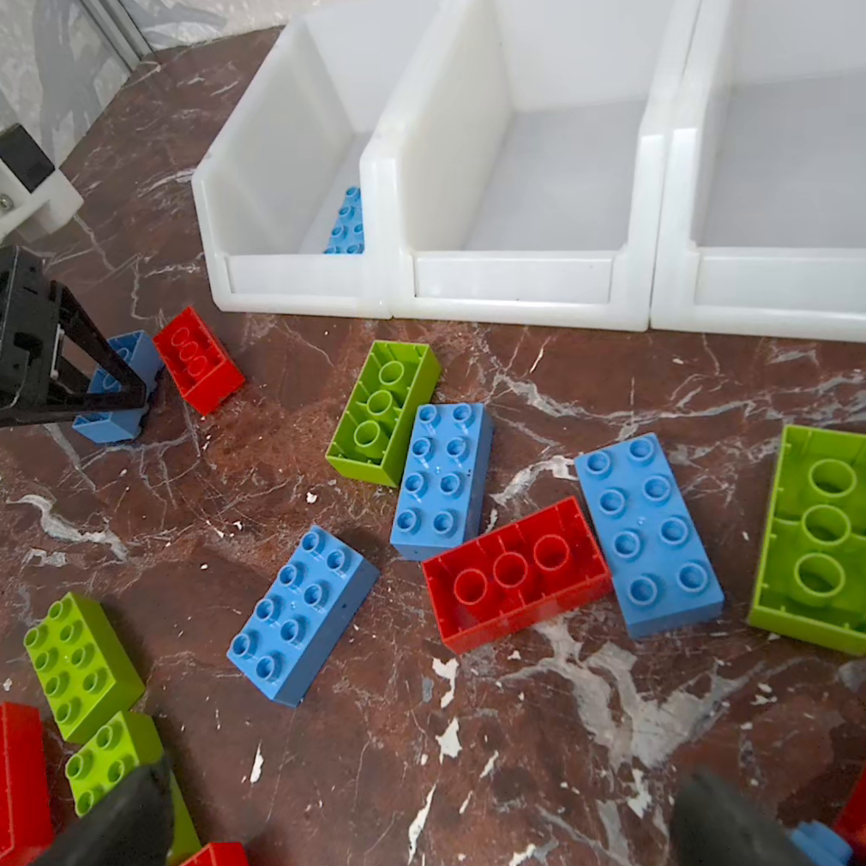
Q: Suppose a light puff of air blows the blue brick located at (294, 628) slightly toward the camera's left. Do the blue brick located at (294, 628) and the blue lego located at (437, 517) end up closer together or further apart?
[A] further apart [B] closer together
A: A
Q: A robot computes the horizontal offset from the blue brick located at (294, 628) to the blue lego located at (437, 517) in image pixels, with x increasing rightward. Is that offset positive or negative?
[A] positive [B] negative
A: A
